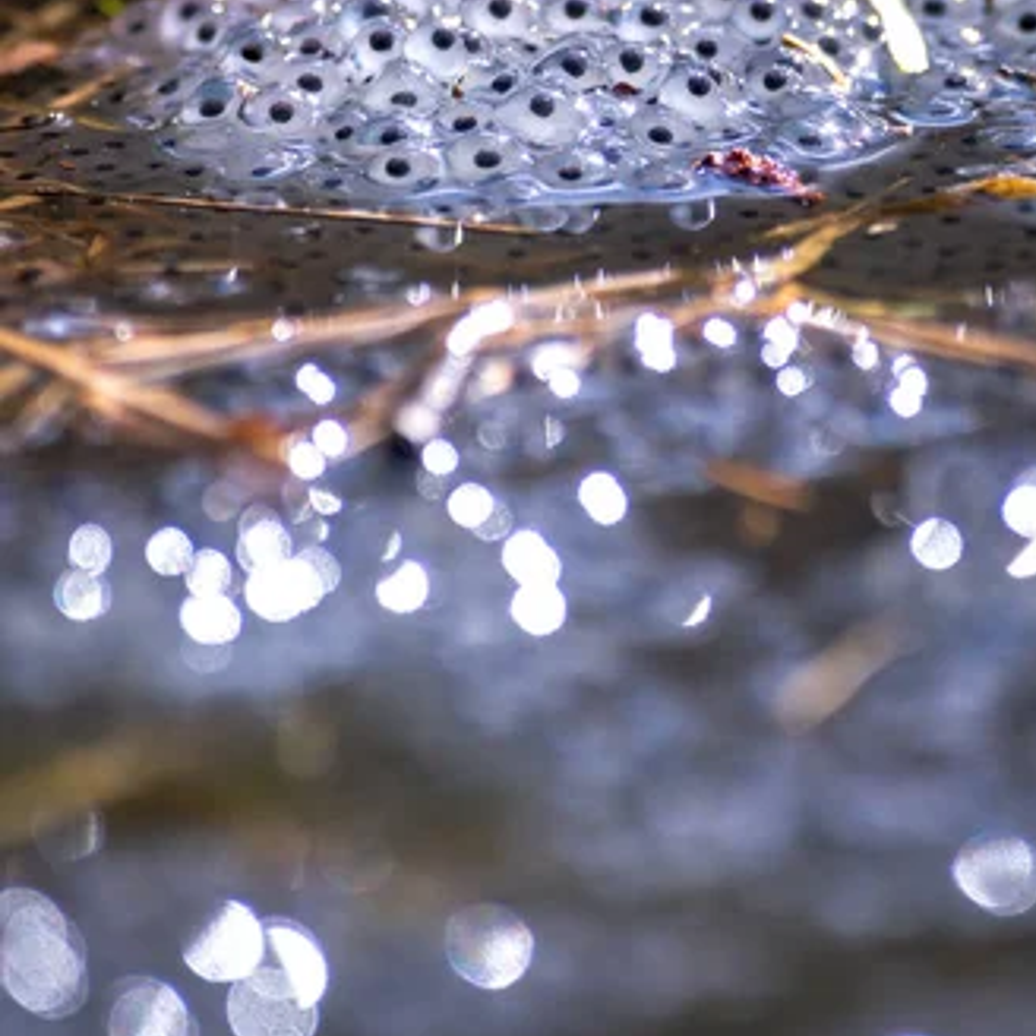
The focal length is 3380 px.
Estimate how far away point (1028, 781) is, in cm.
46.9
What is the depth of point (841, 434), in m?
0.522
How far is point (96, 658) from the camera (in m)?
0.488
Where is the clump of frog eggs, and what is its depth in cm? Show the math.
Pixel: (503, 55)
Opposite edges: (105, 48), (876, 42)
Apparent size = sqrt((876 - 105)^2 + (48 - 42)^2) = 771 px
True size ≈ 14.0 cm
Depth = focal length * true size / apparent size = 3380 * 14.0 / 771 = 61.4 cm
